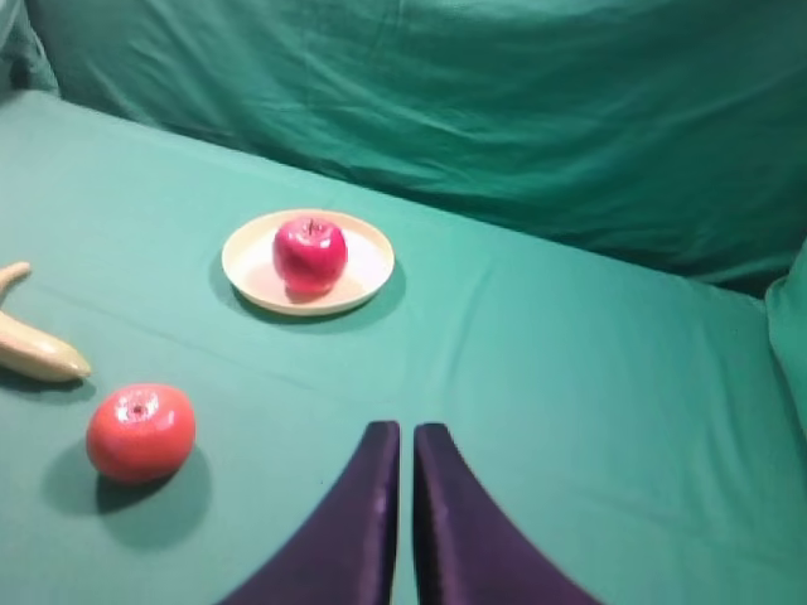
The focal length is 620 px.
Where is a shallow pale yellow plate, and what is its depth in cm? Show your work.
Position in the image: (247, 264)
Edge pixels: (222, 262), (394, 262)
Span in the image = 394 - 222 = 172 px
Physical span ~ 18.6 cm
Depth = focal length * physical span / span in the image = 620 * 18.6 / 172 = 67.0 cm
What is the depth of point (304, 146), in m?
0.90
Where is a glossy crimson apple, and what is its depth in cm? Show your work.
Position in the image: (141, 431)
Edge pixels: (140, 385), (140, 483)
Span in the image = 483 - 385 = 98 px
Physical span ~ 7.1 cm
Depth = focal length * physical span / span in the image = 620 * 7.1 / 98 = 44.9 cm
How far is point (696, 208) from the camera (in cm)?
73.1
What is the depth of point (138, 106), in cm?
98.5
